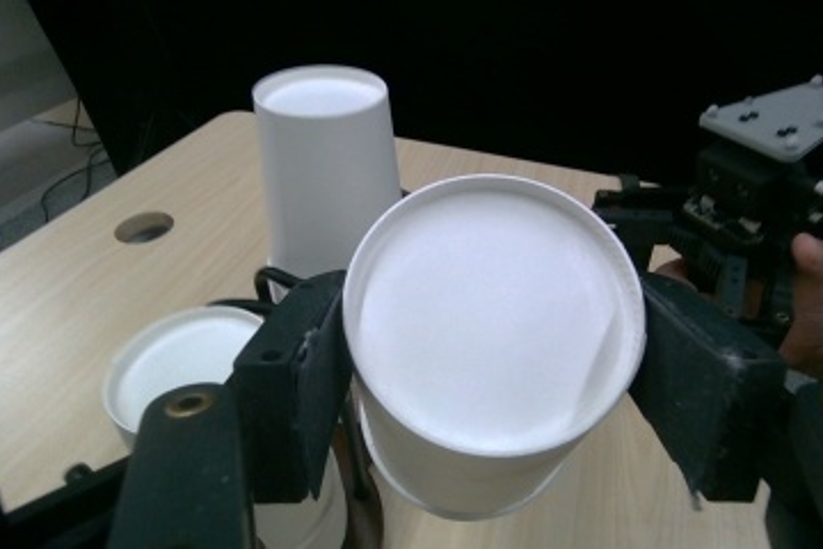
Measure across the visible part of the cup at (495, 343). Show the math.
True size: about 4.9 cm
Edges: (356, 368), (642, 318)
Apparent size = sqrt((642 - 356)^2 + (368 - 318)^2) = 290 px
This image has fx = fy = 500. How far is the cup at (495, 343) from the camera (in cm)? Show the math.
Distance from the camera = focal length * true size / apparent size = 500 * 4.9 / 290 = 8.4 cm
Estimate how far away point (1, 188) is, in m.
1.562
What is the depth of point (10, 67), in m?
1.425
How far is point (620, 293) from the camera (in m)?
0.088
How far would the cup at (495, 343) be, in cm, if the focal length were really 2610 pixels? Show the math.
Distance from the camera = focal length * true size / apparent size = 2610 * 4.9 / 290 = 44.1 cm
